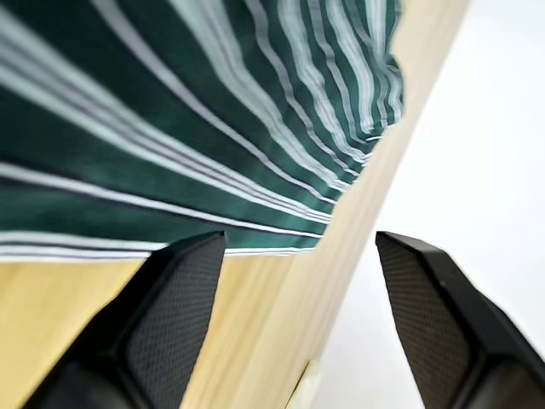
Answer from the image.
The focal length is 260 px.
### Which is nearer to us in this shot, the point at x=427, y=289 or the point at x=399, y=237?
point at x=427, y=289

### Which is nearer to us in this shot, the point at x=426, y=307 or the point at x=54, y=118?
point at x=426, y=307

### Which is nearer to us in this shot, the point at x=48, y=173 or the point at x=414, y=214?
point at x=48, y=173

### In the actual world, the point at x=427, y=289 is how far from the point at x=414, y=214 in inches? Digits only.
25.3

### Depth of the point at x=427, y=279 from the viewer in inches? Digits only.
2.5

